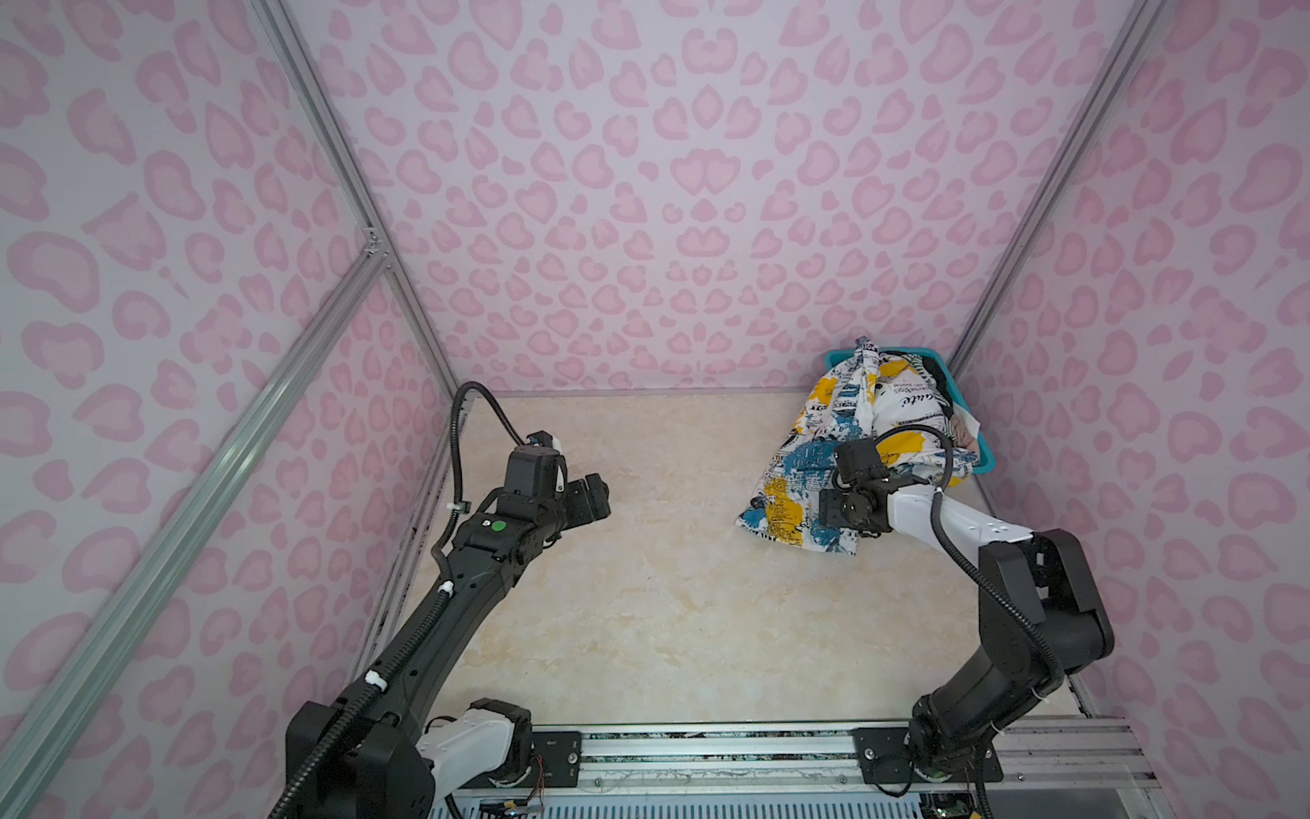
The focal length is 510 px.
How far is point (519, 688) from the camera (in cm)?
81.8
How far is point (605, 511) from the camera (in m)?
0.74
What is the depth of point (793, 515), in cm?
98.7
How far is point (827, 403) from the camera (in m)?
1.03
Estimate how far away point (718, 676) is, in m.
0.83
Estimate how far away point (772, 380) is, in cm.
125.1
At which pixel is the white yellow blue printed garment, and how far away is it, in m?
(865, 395), 0.955 m
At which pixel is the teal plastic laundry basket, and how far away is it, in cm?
(832, 359), 115.9 cm
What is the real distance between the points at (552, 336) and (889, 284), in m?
0.73
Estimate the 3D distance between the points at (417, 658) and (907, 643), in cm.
75.9
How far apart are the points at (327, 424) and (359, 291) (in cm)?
22.7
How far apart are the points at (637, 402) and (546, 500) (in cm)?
60.8
